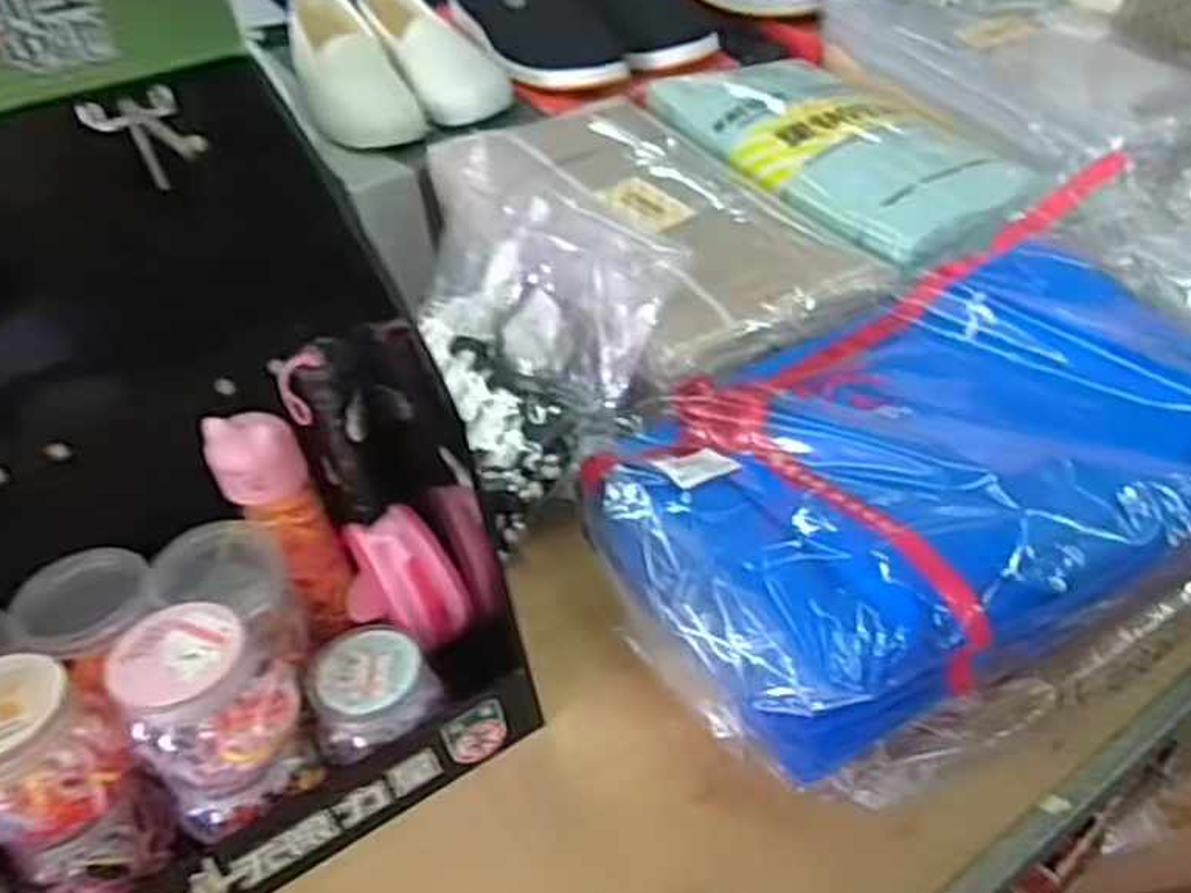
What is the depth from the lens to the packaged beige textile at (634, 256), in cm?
64.1
